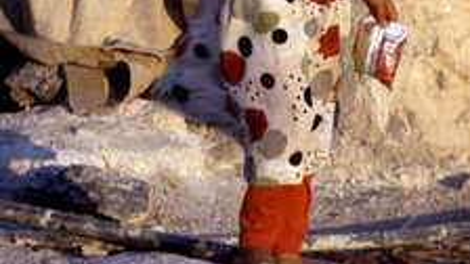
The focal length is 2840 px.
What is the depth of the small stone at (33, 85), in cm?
771.3
